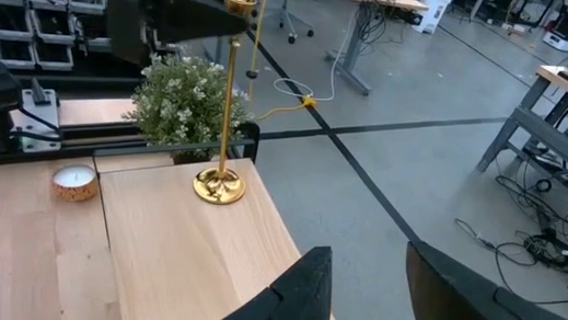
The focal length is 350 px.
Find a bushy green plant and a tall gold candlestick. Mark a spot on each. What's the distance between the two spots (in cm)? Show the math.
Bushy green plant: pixel (188, 100), depth ≈ 54.1 cm
Tall gold candlestick: pixel (225, 128), depth ≈ 43.8 cm
Offset across the image ≈ 11.0 cm
Depth offset = 54.1 - 43.8 = 10.3 cm
Distance = √(offset across the image² + depth offset²) = √(11.0² + 10.3²) = 15.1 cm
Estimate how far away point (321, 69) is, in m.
3.279
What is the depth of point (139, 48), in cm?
26.1
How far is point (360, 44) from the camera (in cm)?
311.2
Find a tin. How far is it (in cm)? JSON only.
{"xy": [74, 182], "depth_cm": 55.3}
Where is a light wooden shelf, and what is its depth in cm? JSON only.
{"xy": [158, 259], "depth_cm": 37.8}
